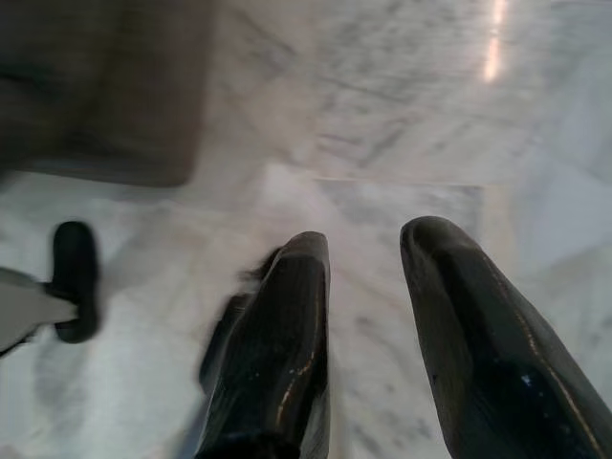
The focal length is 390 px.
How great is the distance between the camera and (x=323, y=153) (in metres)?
0.654

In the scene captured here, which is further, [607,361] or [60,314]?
[607,361]

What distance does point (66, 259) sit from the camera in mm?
621

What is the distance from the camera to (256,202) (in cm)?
65.0

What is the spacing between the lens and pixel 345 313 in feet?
2.180

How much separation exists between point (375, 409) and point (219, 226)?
42.0 centimetres

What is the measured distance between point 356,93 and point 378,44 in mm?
91

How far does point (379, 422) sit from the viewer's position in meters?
0.675

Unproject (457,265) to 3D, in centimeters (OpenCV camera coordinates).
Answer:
(2.8, 0.8, 7.0)

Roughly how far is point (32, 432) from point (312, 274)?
2.645ft

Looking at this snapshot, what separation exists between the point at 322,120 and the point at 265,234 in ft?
0.707

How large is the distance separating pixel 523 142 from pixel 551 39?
261mm

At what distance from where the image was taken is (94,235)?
63.6 centimetres

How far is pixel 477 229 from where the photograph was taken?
2.216 feet

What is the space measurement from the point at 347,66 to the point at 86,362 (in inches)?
26.14

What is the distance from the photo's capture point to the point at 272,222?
2.140 feet

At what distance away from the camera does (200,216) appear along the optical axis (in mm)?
645

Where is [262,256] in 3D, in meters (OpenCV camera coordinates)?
(-0.073, 0.055, 0.654)

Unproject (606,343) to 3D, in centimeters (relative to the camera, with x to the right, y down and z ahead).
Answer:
(56.3, 22.3, 71.5)
